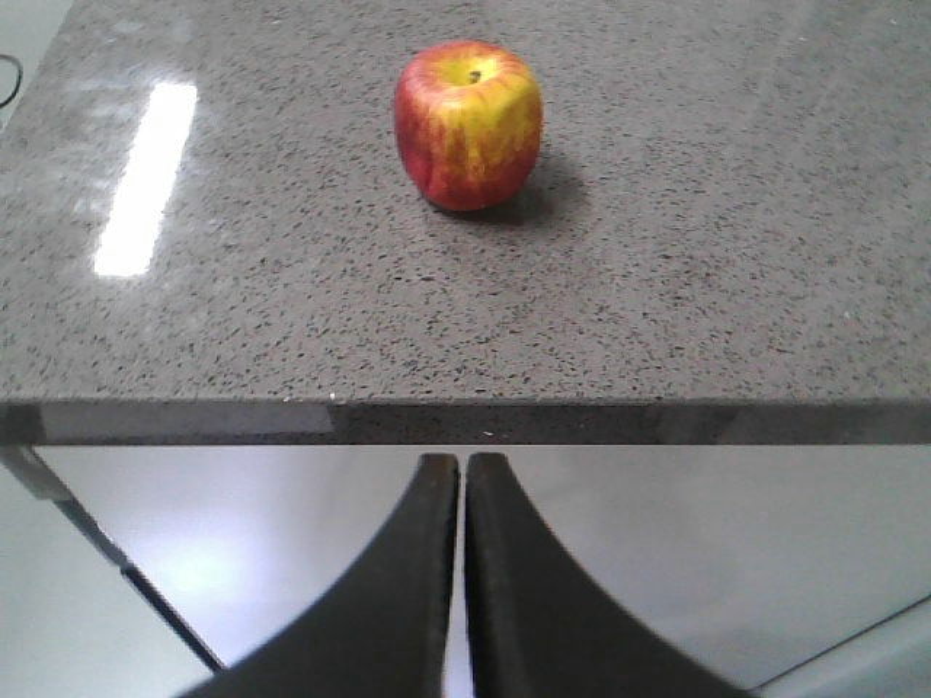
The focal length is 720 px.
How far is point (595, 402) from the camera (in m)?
0.305
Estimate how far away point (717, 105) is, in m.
0.441
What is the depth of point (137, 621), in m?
1.097
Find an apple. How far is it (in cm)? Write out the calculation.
Position in the image: (467, 98)
Opposite edges: (468, 41), (468, 210)
Size in pixels = 210 - 41 = 169 px
Actual size: about 7.9 cm
Depth = focal length * actual size / size in pixels = 720 * 7.9 / 169 = 33.7 cm
